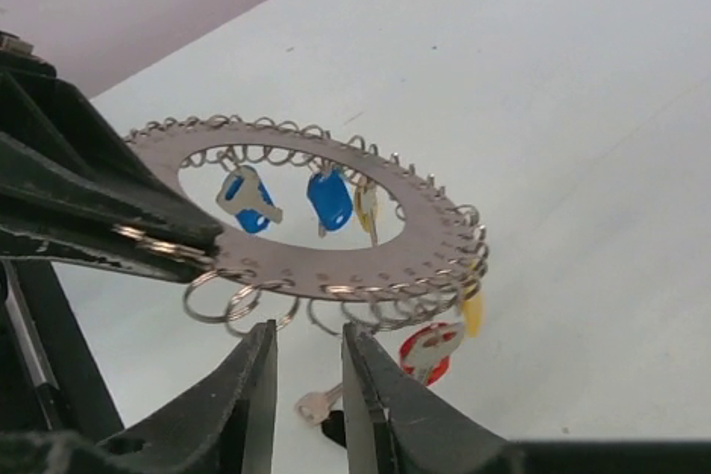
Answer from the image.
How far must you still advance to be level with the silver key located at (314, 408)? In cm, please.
About 10.4 cm
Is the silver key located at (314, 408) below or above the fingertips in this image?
Below
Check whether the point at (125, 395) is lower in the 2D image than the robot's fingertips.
Yes
